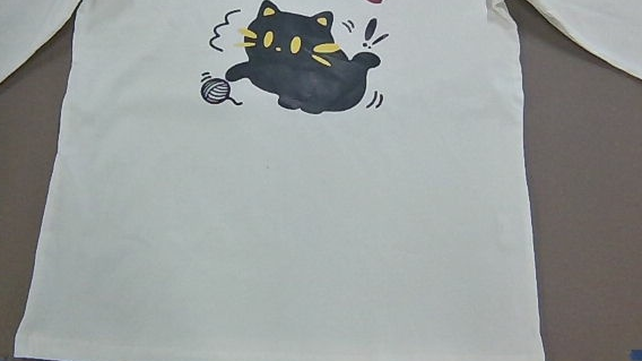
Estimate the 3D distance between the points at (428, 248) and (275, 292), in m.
0.160
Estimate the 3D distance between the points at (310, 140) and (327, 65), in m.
0.089
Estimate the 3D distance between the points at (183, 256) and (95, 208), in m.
0.103
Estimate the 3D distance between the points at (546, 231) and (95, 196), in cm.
45.8
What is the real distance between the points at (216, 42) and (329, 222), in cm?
23.2
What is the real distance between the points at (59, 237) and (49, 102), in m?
0.147
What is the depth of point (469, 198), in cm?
81.1
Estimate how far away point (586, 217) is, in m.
0.808
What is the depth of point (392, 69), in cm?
85.7
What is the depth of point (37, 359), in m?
0.753
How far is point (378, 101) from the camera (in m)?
0.841
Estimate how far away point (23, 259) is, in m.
0.789
